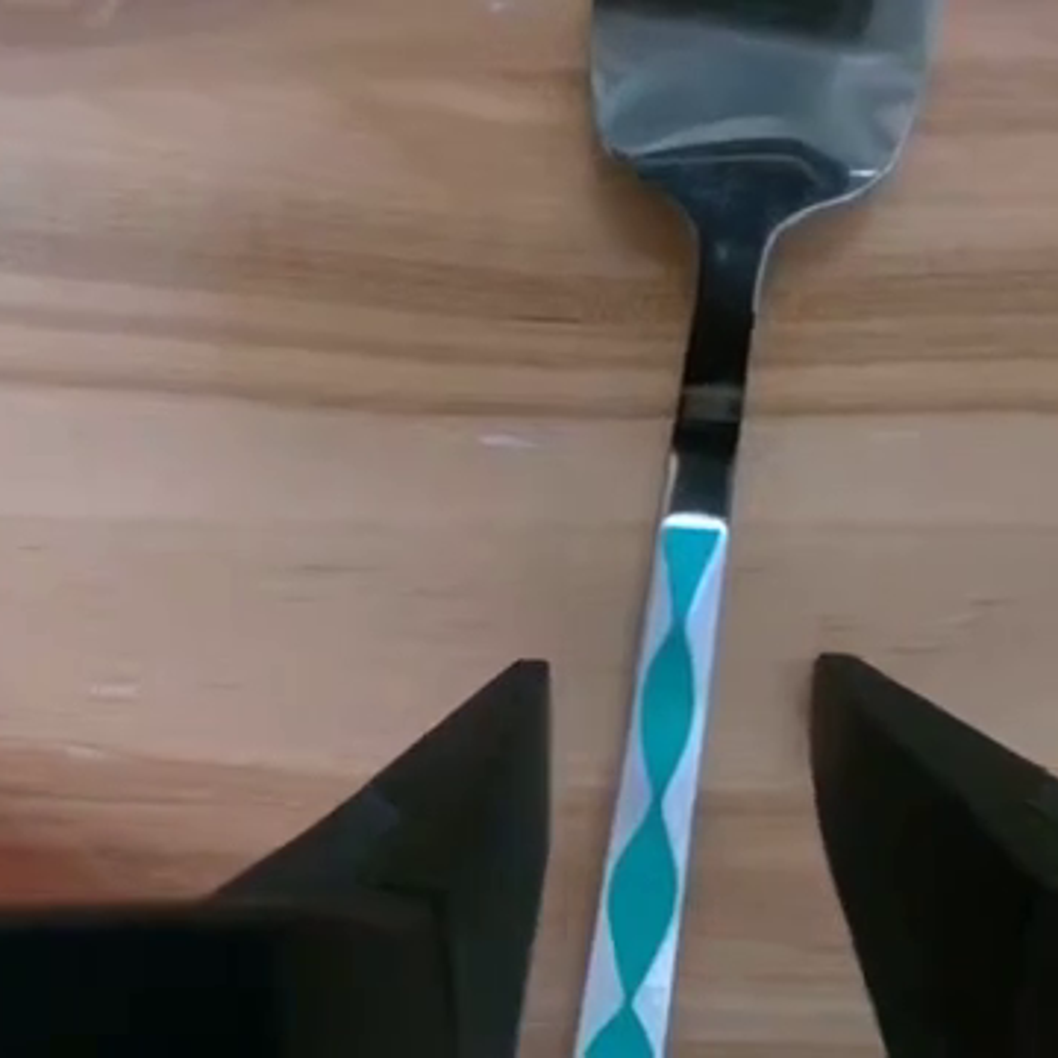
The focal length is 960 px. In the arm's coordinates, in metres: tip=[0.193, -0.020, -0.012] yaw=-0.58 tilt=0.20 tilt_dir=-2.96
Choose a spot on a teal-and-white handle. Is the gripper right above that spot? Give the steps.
Teal-and-white handle: pixel (662, 794)
Spot straight below the gripper: (676, 688)
Gap right in the picture ~ -0.001 m
Gap up in the picture ~ -0.015 m
Picture right, in the arm's axes = (cos(yaw), sin(yaw)) = (cos(-0.58), sin(-0.58)) = (0.836, -0.548)
Picture up, in the arm's axes = (-sin(yaw), cos(yaw)) = (0.548, 0.836)
Move = gap right * picture right + gap up * picture up = -0.001 * (0.836, -0.548) + (-0.015) * (0.548, 0.836) = (-0.009, -0.012) m
Goal = tip + move = (0.193, -0.020) + (-0.009, -0.012) = (0.184, -0.032) m
Distance to move = sqrt((-0.009)**2 + (-0.012)**2) = 0.015 m
Lined up (within 0.02 m)? 0.015 < 0.02, so yes
